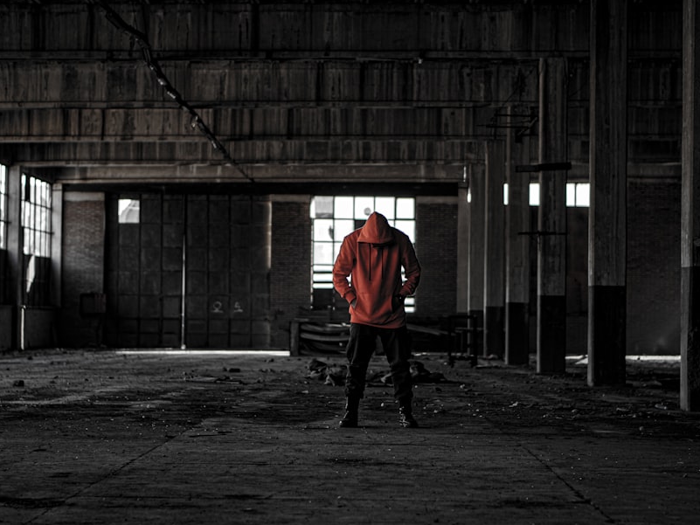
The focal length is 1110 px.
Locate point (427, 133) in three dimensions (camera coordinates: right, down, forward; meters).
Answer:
(1.91, -3.18, 27.24)

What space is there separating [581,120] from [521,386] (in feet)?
36.1

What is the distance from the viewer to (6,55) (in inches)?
759

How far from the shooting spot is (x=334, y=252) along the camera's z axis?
1577 inches

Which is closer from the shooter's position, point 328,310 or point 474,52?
point 474,52

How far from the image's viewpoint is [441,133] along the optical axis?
89.7ft

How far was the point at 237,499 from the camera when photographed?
19.4 ft

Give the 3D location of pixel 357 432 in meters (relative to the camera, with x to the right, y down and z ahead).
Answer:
(0.07, 1.47, 9.61)

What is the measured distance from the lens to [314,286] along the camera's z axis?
3977 cm

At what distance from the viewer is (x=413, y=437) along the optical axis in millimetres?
9242

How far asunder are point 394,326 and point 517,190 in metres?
16.7

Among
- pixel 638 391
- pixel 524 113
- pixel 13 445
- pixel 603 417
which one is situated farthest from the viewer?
pixel 524 113

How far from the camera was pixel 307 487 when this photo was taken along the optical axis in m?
6.32

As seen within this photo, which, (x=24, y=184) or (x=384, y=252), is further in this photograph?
(x=24, y=184)

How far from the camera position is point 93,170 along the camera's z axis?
39214 mm

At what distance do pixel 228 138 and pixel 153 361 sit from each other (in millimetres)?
6105

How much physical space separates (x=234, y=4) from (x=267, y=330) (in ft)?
73.4

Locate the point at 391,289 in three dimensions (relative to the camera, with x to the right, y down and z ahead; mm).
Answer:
(363, 239, 9808)

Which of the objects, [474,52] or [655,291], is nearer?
[474,52]

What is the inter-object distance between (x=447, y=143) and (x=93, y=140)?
10204mm

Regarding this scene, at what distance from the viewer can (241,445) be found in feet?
27.9

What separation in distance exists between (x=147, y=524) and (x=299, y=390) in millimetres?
11205

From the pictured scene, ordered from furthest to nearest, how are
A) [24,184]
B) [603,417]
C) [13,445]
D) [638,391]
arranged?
[24,184], [638,391], [603,417], [13,445]
